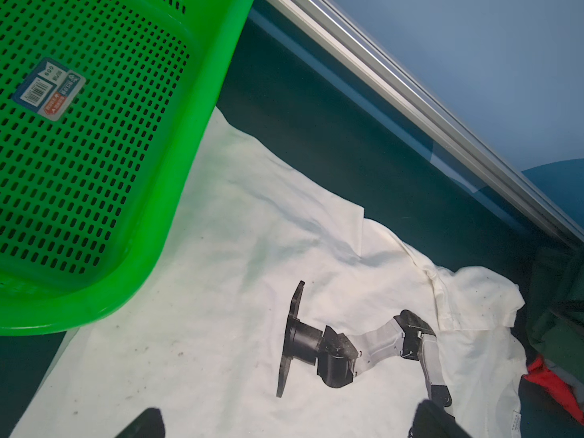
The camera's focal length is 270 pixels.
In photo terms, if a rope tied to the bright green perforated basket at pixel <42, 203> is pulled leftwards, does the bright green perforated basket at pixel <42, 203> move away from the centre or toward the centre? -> away from the centre
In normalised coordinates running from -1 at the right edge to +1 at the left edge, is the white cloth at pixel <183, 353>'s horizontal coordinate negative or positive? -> positive
